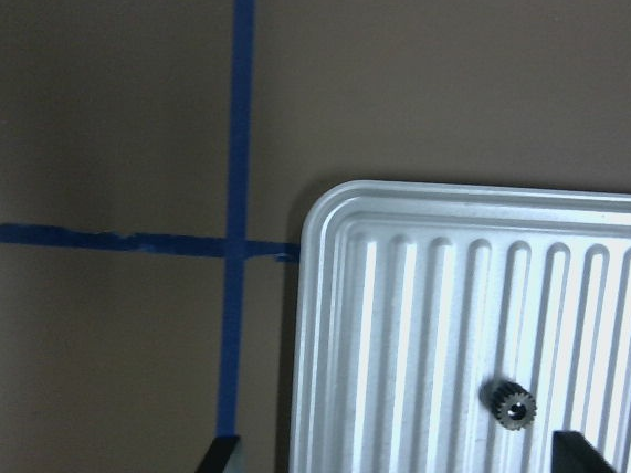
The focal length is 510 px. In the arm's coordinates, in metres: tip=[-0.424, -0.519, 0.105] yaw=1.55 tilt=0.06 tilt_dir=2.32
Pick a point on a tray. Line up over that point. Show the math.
Tray: pixel (443, 291)
Spot straight below the gripper: (370, 358)
Error right in the picture ≈ 0.037 m
Error up in the picture ≈ 0.035 m
Picture right, in the arm's axes = (cos(yaw), sin(yaw)) = (cos(1.55), sin(1.55)) = (0.021, 1.000)
Picture up, in the arm's axes = (-sin(yaw), cos(yaw)) = (-1.000, 0.021)
Move = error right · picture right + error up · picture up = 0.037 · (0.021, 1.000) + 0.035 · (-1.000, 0.021) = (-0.034, 0.038) m
Target = tip + move = (-0.424, -0.519) + (-0.034, 0.038) = (-0.458, -0.481) m
Length of the move = √((-0.034)² + 0.038²) = 0.051 m
Already lined up (within 0.02 m)? 0.051 ≥ 0.02, so no
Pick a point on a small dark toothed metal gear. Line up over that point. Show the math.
Small dark toothed metal gear: pixel (514, 407)
Spot straight below the gripper: (370, 358)
Error right in the picture ≈ 0.073 m
Error up in the picture ≈ -0.026 m
Picture right, in the arm's axes = (cos(yaw), sin(yaw)) = (cos(1.55), sin(1.55)) = (0.021, 1.000)
Picture up, in the arm's axes = (-sin(yaw), cos(yaw)) = (-1.000, 0.021)
Move = error right · picture right + error up · picture up = 0.073 · (0.021, 1.000) + (-0.026) · (-1.000, 0.021) = (0.028, 0.072) m
Target = tip + move = (-0.424, -0.519) + (0.028, 0.072) = (-0.396, -0.447) m
Length of the move = √(0.028² + 0.072²) = 0.077 m
Already lined up (within 0.02 m)? 0.077 ≥ 0.02, so no
